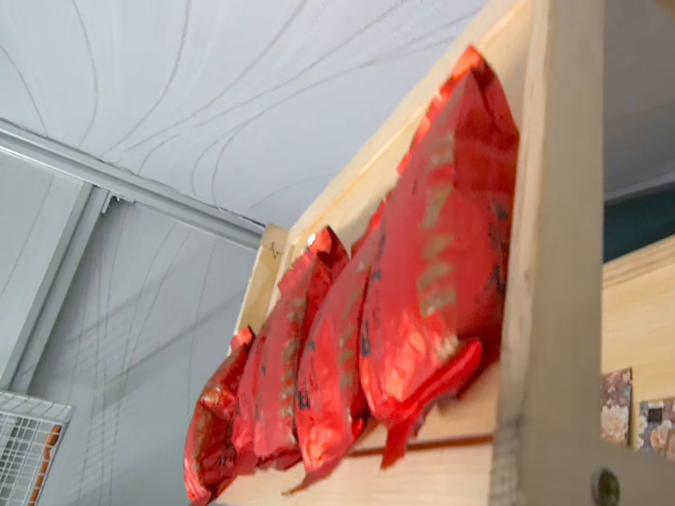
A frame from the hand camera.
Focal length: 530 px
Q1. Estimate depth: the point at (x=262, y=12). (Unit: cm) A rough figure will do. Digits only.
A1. 38

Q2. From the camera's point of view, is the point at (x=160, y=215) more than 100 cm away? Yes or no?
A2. no

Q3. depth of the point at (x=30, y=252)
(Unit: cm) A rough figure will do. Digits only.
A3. 79

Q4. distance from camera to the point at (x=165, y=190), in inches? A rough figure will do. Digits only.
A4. 32

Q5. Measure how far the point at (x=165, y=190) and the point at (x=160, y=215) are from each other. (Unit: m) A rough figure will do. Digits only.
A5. 0.05

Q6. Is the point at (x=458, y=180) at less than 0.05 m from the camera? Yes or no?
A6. no

